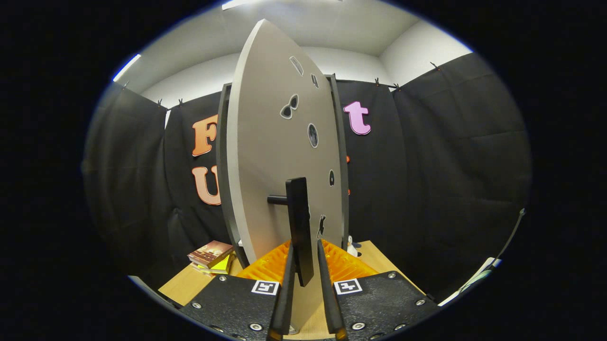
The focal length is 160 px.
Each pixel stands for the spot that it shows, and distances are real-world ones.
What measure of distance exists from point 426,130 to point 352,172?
2.152 feet

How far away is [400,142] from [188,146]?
1.513 meters

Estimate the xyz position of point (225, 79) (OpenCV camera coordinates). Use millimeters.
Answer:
(-681, -915, 884)

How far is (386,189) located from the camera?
984 millimetres

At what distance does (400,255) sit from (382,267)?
2.353 feet

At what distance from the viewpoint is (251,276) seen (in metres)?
0.077

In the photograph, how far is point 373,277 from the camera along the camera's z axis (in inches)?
2.49

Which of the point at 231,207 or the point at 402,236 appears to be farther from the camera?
the point at 402,236

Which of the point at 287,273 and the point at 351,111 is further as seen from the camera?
the point at 351,111

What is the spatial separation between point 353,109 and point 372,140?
0.281 metres

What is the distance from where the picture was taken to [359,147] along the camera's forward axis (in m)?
0.963

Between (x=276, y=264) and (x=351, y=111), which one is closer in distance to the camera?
(x=276, y=264)

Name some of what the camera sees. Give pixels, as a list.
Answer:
- shoe cabinet door [270, 142]
- light wooden tabletop [189, 284]

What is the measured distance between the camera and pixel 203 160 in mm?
844

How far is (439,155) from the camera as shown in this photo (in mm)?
736

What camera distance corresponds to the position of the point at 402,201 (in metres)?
0.997

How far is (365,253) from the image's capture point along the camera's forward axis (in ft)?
2.403

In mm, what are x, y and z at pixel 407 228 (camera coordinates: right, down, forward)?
(809, 485, 1012)
